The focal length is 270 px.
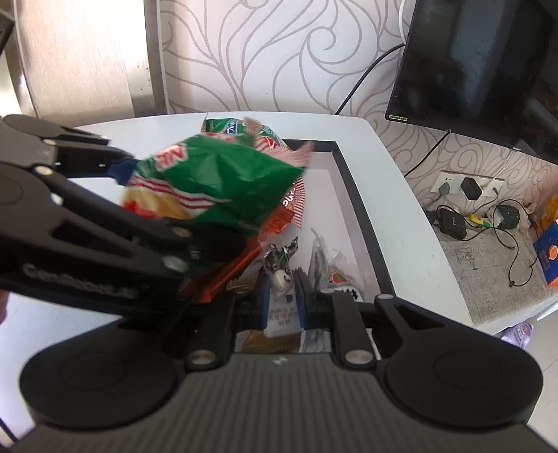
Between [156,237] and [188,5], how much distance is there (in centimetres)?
49.1

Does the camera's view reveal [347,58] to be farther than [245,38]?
Yes

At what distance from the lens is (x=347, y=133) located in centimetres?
39.7

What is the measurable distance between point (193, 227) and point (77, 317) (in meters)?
0.183

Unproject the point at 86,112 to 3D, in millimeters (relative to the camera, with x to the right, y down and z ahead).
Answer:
(-414, -238, 421)

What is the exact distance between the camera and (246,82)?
480mm

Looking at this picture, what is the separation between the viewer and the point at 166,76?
1.465 ft

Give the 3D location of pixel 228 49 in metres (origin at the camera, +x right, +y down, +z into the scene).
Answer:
(-0.097, -0.335, 0.420)

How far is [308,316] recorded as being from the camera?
0.304 feet

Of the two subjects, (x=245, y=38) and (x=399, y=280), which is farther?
(x=245, y=38)

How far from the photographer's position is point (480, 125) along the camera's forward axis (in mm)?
465

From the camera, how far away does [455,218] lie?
0.775 metres

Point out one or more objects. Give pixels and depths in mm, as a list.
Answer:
- packet (283, 312): 171 mm

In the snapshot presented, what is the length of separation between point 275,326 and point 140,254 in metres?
0.120

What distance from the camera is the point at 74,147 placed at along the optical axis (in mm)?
107

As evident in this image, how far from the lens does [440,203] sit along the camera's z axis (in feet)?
2.590

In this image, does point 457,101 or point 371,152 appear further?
point 457,101

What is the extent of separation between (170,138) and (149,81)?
0.526 feet
